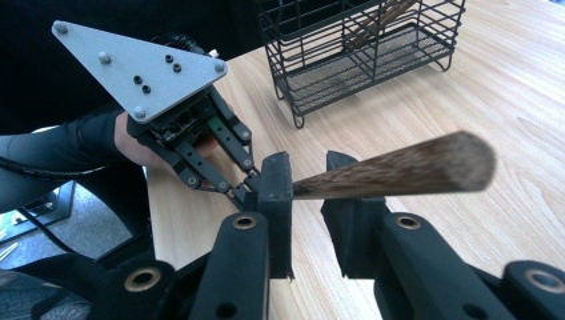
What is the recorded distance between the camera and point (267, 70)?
441 mm

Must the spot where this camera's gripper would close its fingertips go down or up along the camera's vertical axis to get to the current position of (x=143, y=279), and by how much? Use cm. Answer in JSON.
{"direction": "down", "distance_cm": 1.8}

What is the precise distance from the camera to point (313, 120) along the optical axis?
13.86 inches

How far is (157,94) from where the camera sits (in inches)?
7.08

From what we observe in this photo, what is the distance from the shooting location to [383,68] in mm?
383

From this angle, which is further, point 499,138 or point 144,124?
point 499,138

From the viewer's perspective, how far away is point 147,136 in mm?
214

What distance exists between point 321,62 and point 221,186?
27.6 cm

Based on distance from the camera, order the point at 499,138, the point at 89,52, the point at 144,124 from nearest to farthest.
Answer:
the point at 89,52, the point at 144,124, the point at 499,138

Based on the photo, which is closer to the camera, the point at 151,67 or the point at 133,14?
the point at 151,67

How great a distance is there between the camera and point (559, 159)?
0.851 feet

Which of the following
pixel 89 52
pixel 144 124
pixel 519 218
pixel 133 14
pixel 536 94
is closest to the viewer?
pixel 89 52

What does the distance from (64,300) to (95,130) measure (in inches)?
6.49

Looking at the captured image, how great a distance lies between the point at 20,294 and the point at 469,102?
0.49 m

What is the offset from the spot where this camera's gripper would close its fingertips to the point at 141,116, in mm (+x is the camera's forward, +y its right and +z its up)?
(68, -96, 33)

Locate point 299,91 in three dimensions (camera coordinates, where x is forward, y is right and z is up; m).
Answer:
(0.391, 0.023, 0.092)

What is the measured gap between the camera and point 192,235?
0.933 feet

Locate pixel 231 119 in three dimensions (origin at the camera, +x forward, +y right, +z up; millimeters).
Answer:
(231, -40, 32)

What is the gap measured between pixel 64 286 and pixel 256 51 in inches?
15.86

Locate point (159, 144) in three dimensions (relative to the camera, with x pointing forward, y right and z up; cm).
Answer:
(21.7, -9.2, 1.1)

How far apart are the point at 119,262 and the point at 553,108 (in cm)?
59.7

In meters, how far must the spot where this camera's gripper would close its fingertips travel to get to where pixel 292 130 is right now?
0.24

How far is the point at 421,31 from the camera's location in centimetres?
37.3

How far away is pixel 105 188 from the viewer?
43.9 centimetres

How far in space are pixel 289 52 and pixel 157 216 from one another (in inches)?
12.25

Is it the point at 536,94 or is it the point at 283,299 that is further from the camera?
the point at 536,94

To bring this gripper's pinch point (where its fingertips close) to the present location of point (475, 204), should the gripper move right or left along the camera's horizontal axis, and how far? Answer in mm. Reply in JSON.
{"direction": "right", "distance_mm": 158}
